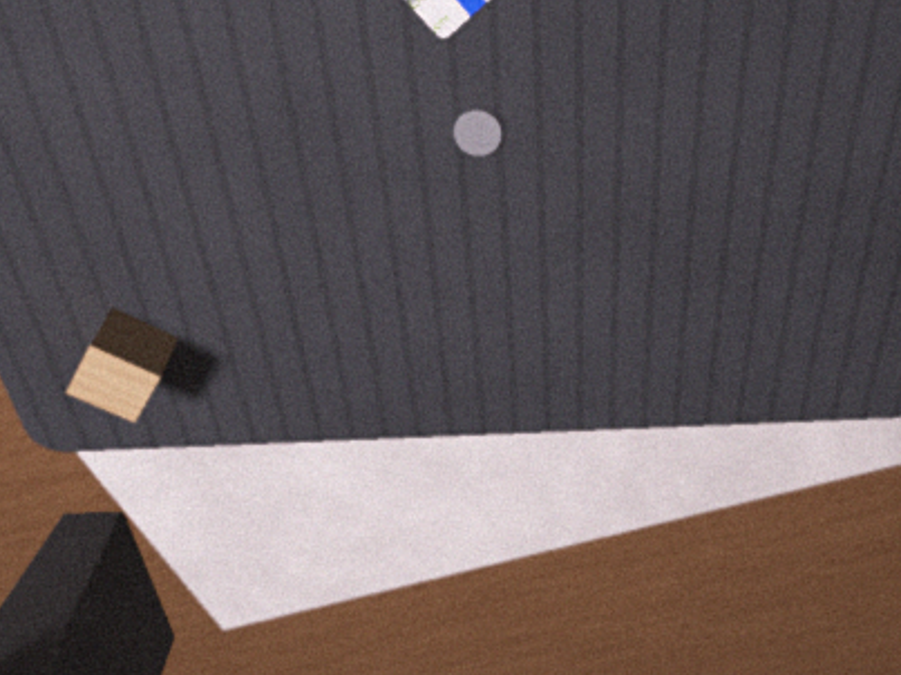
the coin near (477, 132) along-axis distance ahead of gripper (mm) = 298
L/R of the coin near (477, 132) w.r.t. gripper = left
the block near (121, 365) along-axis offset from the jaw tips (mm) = 265
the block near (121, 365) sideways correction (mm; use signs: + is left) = 186
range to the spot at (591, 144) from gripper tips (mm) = 312
